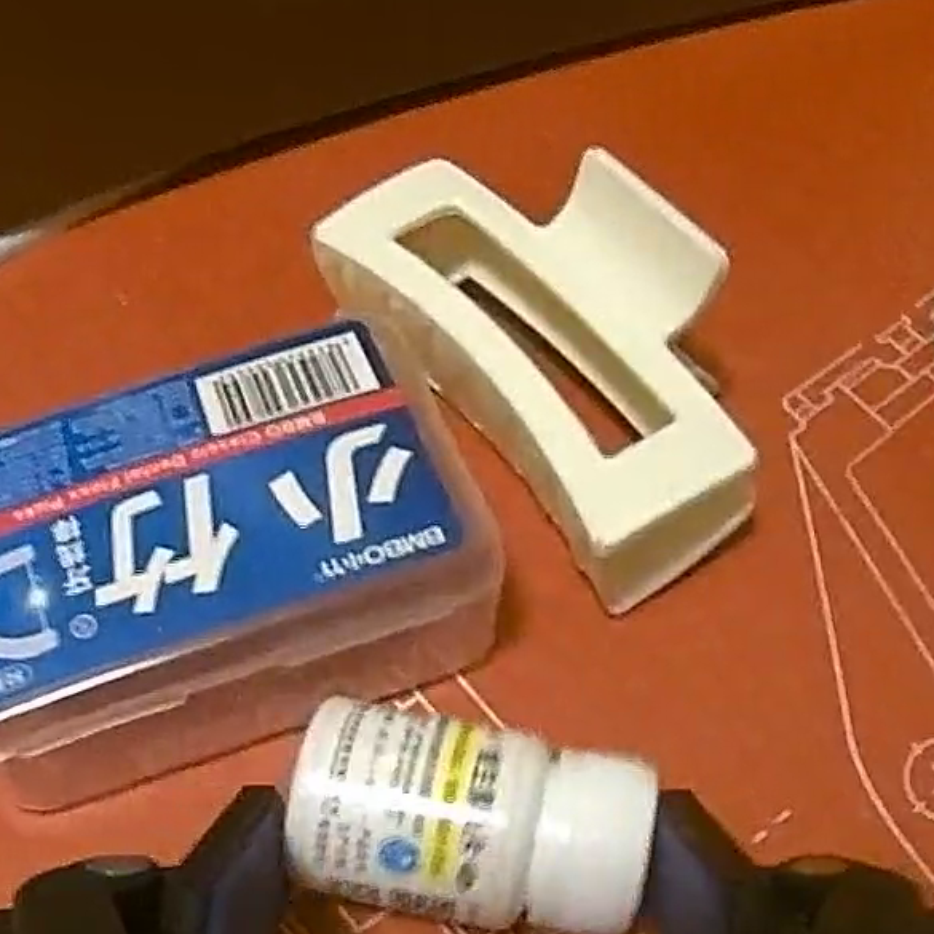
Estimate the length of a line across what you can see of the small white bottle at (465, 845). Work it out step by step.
Real size ≈ 2.6 cm
Edges: (448, 922), (493, 726)
Apparent size = √((493 - 448)² + (922 - 726)²) = 201 px
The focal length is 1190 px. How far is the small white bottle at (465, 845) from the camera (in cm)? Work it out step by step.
Depth = focal length × real size / apparent size = 1190 × 2.6 / 201 = 15.4 cm
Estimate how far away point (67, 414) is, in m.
0.180
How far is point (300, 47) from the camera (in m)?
0.238
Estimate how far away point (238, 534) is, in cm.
16.6
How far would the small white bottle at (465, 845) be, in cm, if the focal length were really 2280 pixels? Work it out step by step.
Depth = focal length × real size / apparent size = 2280 × 2.6 / 201 = 29.5 cm
